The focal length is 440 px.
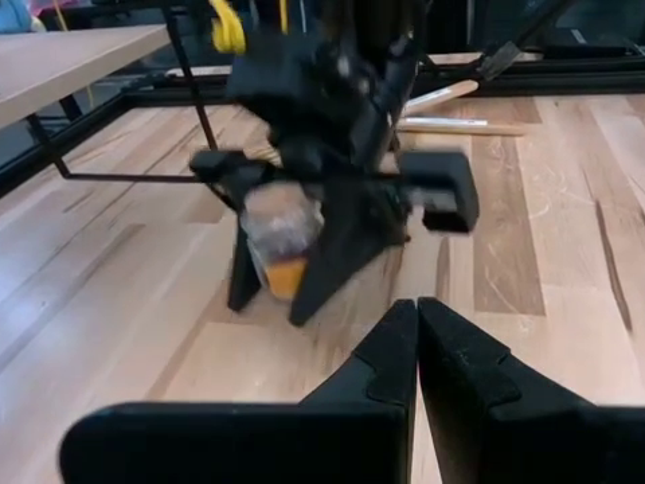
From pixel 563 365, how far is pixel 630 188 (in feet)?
0.673

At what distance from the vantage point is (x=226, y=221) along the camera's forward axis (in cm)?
40.1

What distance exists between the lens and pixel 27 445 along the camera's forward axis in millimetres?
252

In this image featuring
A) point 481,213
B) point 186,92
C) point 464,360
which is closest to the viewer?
point 464,360

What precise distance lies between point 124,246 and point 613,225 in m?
0.403

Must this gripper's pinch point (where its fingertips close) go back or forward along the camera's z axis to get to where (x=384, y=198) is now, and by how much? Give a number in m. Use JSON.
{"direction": "forward", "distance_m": 0.119}

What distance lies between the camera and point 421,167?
20.7cm

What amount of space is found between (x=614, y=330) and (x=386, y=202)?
0.156 meters

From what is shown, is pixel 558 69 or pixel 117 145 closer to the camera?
pixel 558 69

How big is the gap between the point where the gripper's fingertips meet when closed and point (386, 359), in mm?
39

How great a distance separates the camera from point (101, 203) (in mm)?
467

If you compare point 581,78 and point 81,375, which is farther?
point 581,78

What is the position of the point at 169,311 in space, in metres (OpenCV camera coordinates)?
(-0.107, 0.049, 0.318)

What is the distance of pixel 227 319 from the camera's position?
30.2 centimetres

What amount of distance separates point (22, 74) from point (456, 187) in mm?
279

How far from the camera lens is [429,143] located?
1.507 feet

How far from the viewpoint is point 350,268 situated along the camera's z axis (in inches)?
9.47

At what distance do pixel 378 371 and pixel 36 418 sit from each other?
27.5 cm

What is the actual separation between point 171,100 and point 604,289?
636 mm

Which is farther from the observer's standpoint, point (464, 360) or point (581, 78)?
point (581, 78)

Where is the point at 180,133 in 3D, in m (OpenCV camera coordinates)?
(-0.183, -0.141, 0.591)

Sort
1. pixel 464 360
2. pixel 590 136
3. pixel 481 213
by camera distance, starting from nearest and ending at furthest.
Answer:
pixel 464 360 < pixel 481 213 < pixel 590 136

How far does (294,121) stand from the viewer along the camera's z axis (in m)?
0.227

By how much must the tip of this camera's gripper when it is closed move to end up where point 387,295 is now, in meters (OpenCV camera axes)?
(0.024, 0.016, 0.186)

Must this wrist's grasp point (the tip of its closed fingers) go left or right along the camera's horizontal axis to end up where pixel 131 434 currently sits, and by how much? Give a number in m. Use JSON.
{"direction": "left", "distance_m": 0.036}

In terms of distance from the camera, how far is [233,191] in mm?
269

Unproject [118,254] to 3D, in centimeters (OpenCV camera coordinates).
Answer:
(-17.2, 1.1, 38.7)
